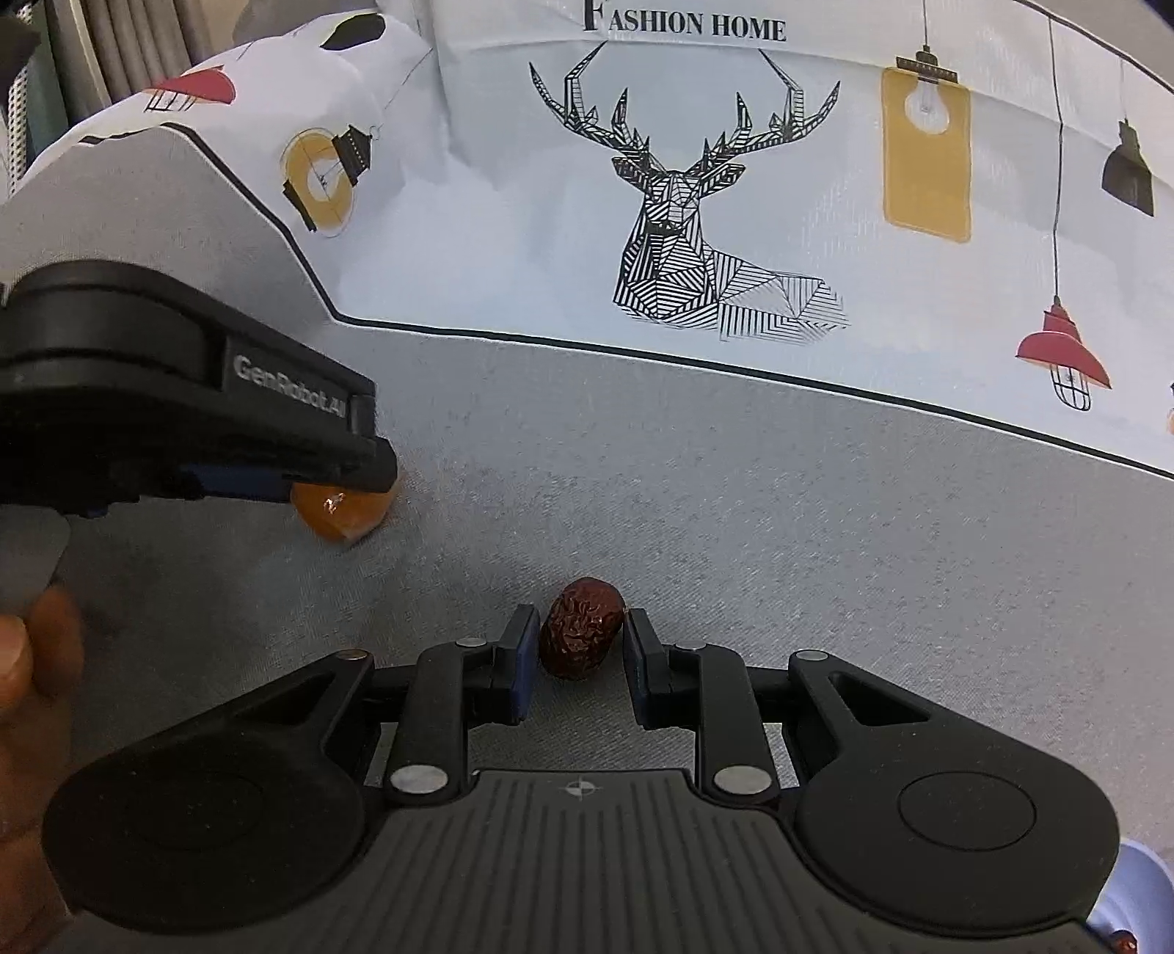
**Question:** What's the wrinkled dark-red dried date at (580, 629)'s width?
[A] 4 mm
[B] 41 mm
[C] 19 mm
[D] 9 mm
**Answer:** C

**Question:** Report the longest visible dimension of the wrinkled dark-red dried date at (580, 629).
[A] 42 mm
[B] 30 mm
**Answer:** B

